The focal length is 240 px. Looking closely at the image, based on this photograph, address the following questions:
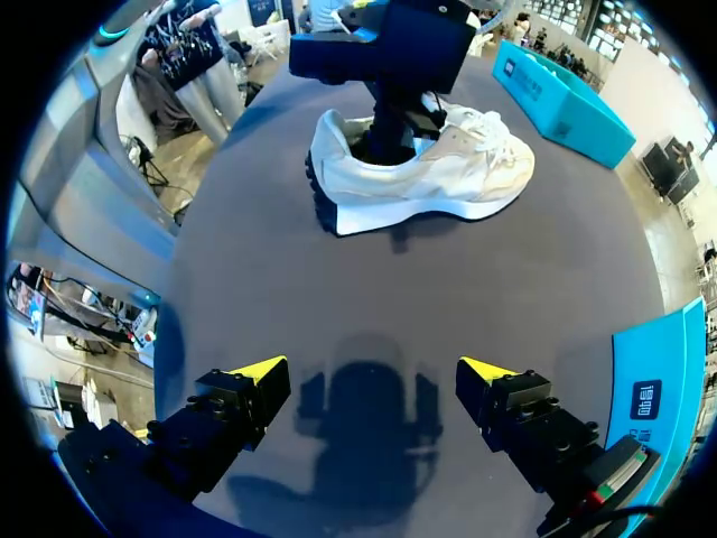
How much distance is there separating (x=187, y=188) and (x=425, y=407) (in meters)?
1.977

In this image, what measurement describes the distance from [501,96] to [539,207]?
37.6 cm

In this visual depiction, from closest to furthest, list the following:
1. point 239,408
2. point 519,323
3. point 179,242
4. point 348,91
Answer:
point 239,408
point 519,323
point 179,242
point 348,91

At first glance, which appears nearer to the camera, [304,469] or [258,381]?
[258,381]

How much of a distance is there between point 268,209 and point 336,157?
139 millimetres

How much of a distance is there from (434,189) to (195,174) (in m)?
1.970

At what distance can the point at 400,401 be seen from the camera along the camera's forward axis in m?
0.194

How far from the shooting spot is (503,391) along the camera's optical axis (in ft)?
0.219

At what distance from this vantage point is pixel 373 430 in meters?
0.184

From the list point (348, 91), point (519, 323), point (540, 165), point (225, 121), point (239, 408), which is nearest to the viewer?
point (239, 408)

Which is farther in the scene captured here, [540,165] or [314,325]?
[540,165]

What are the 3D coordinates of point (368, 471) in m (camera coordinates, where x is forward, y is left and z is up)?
(0.168, 0.006, -0.187)

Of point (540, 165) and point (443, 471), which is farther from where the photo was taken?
point (540, 165)

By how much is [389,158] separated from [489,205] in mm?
133

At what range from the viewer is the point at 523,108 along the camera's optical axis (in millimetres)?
374

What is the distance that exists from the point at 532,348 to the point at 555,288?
0.085 meters

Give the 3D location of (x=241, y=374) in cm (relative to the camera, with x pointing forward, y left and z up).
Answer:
(7.8, 5.3, -4.0)

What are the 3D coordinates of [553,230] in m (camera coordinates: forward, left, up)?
(0.260, -0.256, 0.064)

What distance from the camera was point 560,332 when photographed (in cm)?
21.2

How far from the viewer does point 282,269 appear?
0.238 m

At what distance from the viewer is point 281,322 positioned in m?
0.219

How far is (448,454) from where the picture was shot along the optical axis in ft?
0.567

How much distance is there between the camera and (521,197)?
276mm
